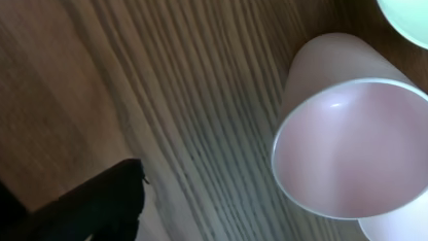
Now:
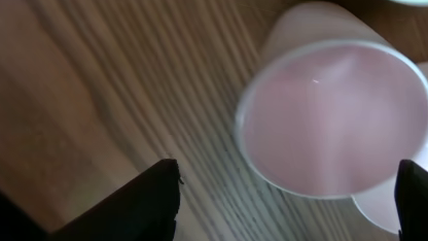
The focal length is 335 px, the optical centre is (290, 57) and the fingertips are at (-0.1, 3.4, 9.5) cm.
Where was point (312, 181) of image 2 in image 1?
[327, 203]
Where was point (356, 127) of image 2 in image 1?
[369, 155]
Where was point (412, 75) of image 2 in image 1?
out of view
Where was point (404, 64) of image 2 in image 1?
[427, 103]
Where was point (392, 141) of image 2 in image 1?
[403, 172]
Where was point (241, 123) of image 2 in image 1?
[274, 145]
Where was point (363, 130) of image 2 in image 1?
[376, 158]
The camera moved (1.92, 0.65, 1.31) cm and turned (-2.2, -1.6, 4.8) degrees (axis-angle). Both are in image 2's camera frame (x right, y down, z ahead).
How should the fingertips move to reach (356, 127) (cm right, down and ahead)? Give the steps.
Match in image 1: (369, 155)
Lens distortion: small
Without the rotation = (369, 155) rotated by (2.2, 1.6, -4.8) degrees = (385, 135)
Shift in x = 385 - 356 = 29 px
Pixels from centre = 385 - 290 = 95 px
Depth = (focal length * move right - pixels from centre * move ahead) / shift = (335 * 1.92 - 95 * 1.31) / 29 = (643.2 - 124.45) / 29 = 518.75 / 29 = 17.9 cm
Right of the camera = (x - centre x) * depth / focal length = (356 - 290) * 17.9 / 335 = 3.5 cm
Down from the camera = (y - centre y) * depth / focal length = (127 - 57) * 17.9 / 335 = 3.7 cm
Offset = (right, down, depth) - fingertips = (3.5, 3.7, 17.9) - (-0.1, 3.4, 9.5) = (3.6, 0.3, 8.4) cm
Is that point where the fingertips would close? no
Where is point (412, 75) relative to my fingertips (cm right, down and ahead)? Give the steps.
Match in image 1: out of view, so can't triangulate
Depth by eye: about 12.6 cm
Right of the camera = (x - centre x) * depth / focal length = (412 - 290) * 12.6 / 335 = 4.6 cm
Down from the camera = (y - centre y) * depth / focal length = (75 - 57) * 12.6 / 335 = 0.7 cm
Offset = (right, down, depth) - fingertips = (4.6, 0.7, 12.6) - (-0.1, 3.4, 9.5) = (4.7, -2.7, 3.1) cm
Is that point where the fingertips would close? no
